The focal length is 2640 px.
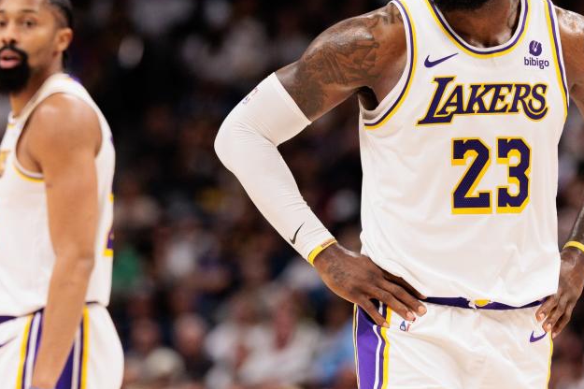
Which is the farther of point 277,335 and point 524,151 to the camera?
point 277,335

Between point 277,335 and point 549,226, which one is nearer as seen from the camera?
point 549,226

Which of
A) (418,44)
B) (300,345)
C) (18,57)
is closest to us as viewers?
(418,44)

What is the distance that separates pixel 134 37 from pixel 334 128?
19.1 ft

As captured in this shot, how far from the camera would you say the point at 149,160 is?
1262 inches

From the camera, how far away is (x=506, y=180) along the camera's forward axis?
32.3 ft

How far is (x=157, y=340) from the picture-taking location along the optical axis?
26519 millimetres

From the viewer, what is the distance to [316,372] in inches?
970

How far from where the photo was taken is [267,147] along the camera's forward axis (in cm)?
1015

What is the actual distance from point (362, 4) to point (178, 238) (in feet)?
16.4

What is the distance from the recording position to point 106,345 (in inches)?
450

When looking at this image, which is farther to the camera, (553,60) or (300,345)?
(300,345)

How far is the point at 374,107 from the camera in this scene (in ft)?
33.4

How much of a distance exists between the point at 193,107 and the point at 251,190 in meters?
23.0

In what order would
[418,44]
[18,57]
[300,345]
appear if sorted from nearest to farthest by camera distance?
[418,44] < [18,57] < [300,345]

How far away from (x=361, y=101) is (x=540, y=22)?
0.76 metres

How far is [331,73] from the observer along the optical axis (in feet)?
32.5

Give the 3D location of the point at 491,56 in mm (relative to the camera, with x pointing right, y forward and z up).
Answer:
(754, 9958, 520)

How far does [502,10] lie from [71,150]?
6.79 feet

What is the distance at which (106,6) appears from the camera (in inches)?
1443

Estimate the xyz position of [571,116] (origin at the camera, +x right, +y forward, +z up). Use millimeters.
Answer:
(2957, 27986, 826)

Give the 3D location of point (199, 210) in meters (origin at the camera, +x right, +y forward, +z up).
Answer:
(-1.08, 30.90, -0.19)

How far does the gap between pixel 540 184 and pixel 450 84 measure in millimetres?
538
